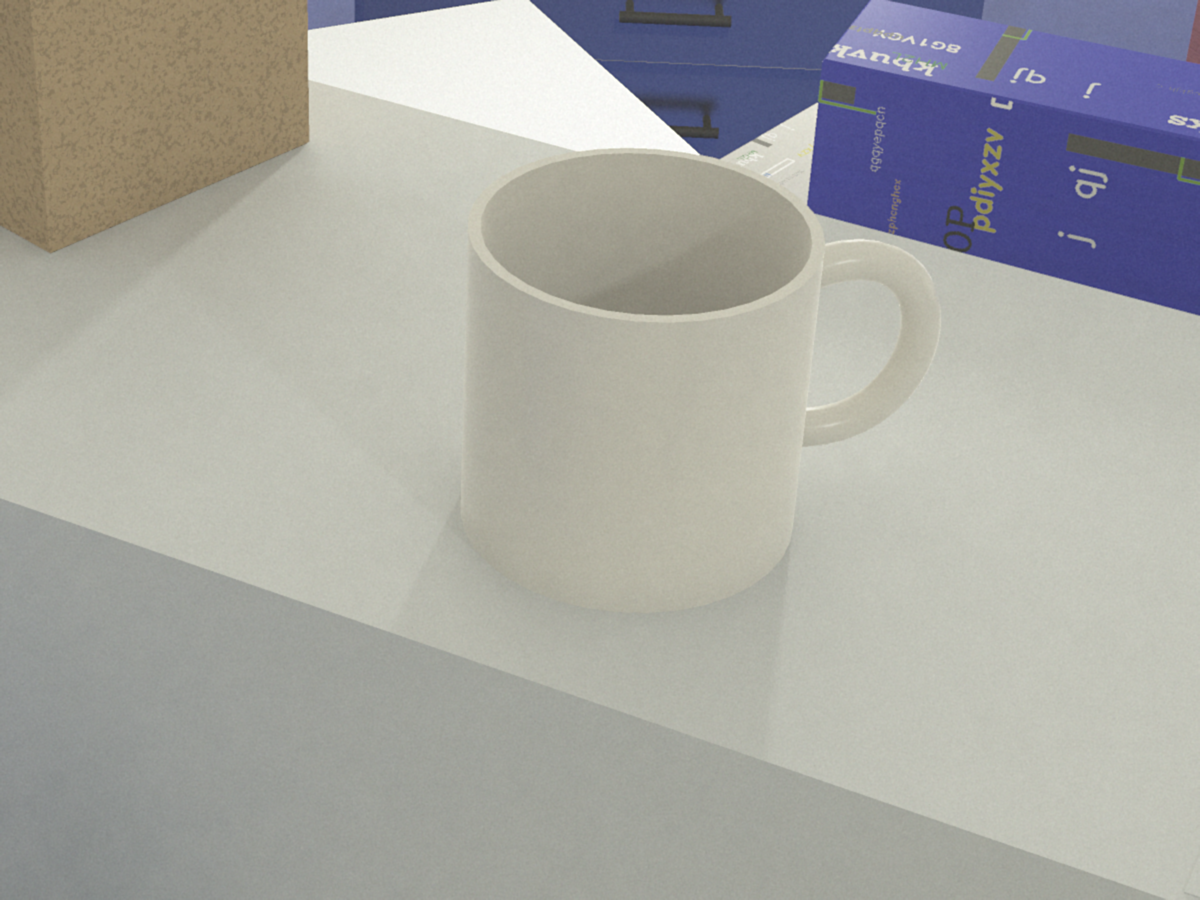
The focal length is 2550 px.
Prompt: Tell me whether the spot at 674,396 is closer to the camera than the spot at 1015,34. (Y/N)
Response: Y

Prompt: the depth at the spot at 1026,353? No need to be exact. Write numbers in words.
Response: Seventy-one centimetres

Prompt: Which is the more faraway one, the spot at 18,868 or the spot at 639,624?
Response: The spot at 18,868

